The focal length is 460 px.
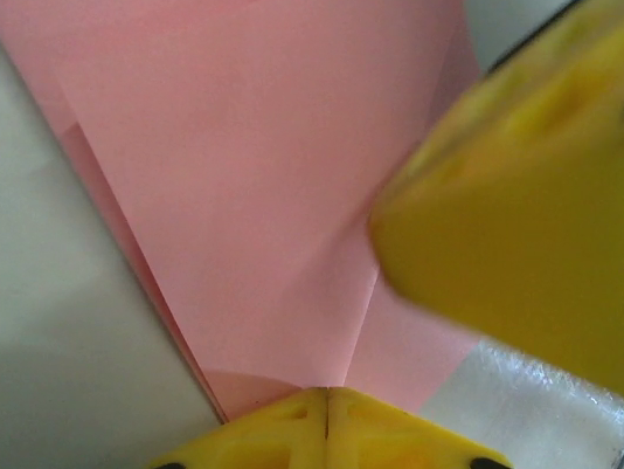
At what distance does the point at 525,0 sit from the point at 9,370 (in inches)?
5.79

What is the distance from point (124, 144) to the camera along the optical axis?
0.224ft

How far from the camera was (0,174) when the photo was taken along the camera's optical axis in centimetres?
6.0

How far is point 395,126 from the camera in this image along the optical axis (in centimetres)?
10.1

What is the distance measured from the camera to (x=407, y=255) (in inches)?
2.45

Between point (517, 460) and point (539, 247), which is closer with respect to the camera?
point (539, 247)

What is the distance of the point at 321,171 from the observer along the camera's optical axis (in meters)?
0.09

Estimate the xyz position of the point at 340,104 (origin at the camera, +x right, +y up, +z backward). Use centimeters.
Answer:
(0.6, 2.6, -9.2)

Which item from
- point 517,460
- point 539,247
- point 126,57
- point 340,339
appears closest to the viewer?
point 539,247

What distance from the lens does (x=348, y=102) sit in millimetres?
93

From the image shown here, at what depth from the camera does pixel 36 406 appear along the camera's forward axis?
0.210 feet

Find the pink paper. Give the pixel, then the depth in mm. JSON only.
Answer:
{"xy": [262, 172], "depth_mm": 82}

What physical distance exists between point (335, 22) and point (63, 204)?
59mm

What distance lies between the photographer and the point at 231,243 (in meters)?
0.08

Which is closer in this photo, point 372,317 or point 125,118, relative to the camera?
point 125,118

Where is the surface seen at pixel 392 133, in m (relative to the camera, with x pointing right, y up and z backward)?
(0.018, 0.022, -0.101)

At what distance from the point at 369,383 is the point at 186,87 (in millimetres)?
72
